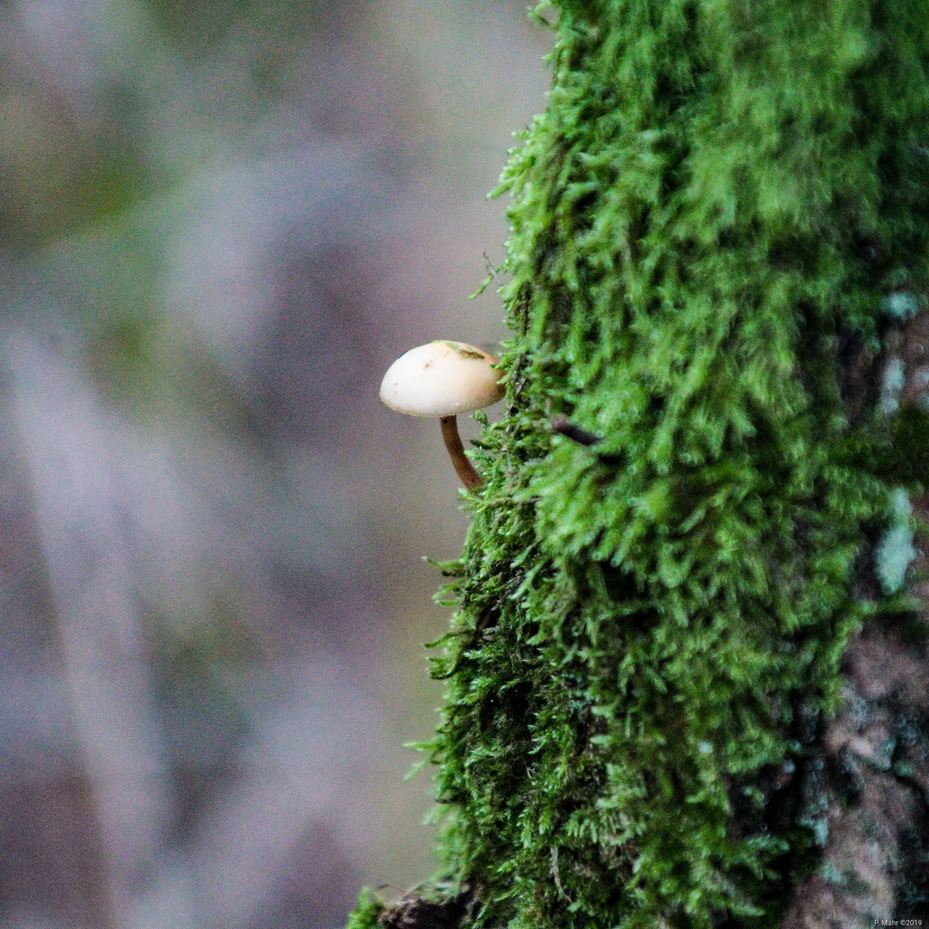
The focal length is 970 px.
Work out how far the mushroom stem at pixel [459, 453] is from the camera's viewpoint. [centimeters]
16.1 centimeters.
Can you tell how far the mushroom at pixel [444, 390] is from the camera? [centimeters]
14.7 centimeters.
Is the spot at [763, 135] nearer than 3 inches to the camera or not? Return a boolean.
False
